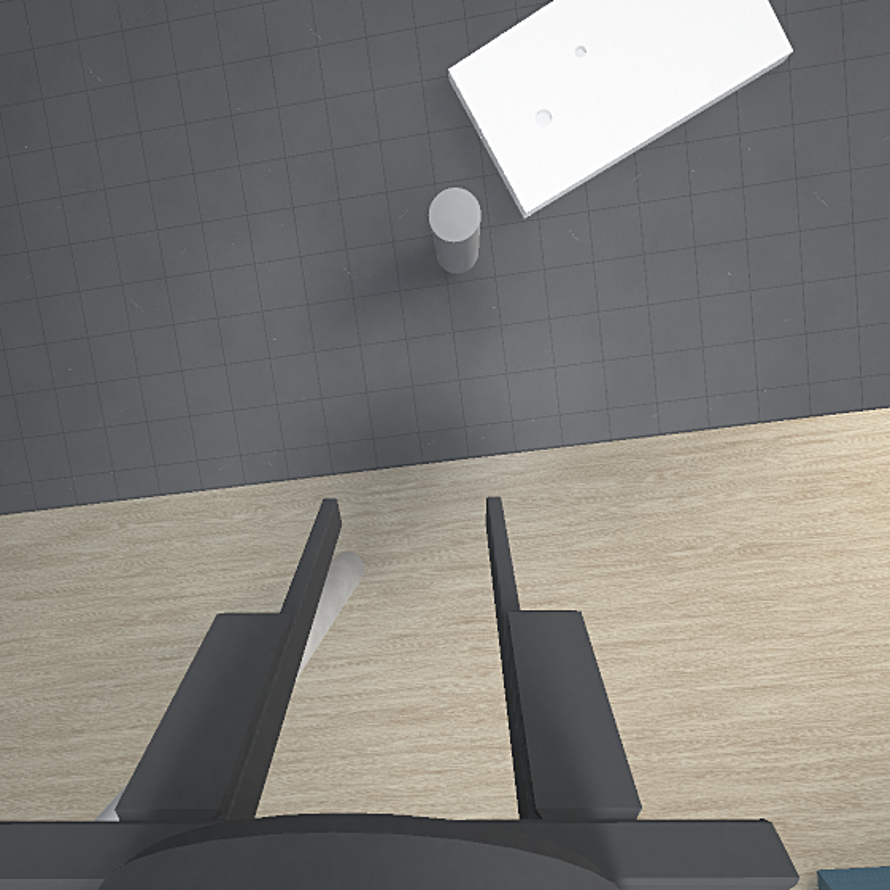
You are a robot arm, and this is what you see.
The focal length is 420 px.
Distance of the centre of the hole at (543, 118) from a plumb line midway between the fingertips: 23.0 centimetres
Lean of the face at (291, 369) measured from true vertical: 90 deg
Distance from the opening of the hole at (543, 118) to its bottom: 0.4 centimetres
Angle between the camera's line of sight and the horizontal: 84 deg
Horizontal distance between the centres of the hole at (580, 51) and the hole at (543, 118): 4.7 centimetres
